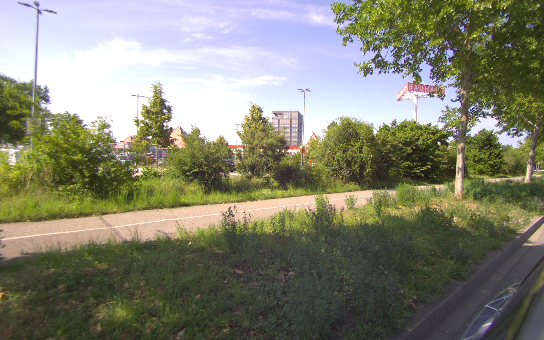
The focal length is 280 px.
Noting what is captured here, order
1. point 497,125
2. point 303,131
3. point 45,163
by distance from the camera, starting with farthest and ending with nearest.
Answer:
point 303,131 → point 497,125 → point 45,163

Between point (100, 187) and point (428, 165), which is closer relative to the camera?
point (100, 187)

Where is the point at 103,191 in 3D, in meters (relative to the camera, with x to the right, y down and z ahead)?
(-5.40, 0.78, 9.23)

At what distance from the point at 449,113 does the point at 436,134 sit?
1798 mm

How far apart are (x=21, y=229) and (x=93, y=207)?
2024 millimetres

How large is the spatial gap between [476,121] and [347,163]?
1306cm

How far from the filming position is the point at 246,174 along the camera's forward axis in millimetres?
13017

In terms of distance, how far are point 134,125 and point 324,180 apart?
1189cm

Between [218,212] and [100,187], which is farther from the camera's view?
[100,187]

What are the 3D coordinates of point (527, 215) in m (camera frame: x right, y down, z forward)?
(6.67, 1.22, 7.24)

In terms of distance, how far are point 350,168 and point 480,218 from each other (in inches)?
381

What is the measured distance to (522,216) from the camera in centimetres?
725

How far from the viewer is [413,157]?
22616 millimetres

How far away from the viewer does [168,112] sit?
1833 cm

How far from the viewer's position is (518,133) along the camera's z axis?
33250 mm

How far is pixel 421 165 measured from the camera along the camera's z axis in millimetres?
22830

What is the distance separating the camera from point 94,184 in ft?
30.0

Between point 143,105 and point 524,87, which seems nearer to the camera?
point 524,87

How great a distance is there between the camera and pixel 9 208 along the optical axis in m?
6.99

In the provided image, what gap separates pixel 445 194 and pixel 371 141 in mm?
5381

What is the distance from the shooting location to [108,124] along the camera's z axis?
9.42 meters

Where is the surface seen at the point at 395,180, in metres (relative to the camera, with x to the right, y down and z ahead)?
(9.67, 0.96, 21.40)

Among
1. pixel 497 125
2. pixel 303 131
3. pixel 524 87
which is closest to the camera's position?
pixel 524 87
